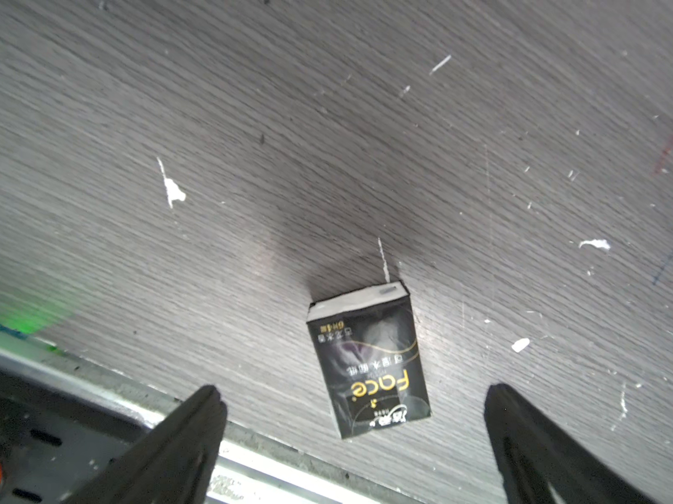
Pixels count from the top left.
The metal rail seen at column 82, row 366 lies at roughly fourteen centimetres from the camera.
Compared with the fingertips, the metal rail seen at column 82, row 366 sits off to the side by fourteen centimetres left.
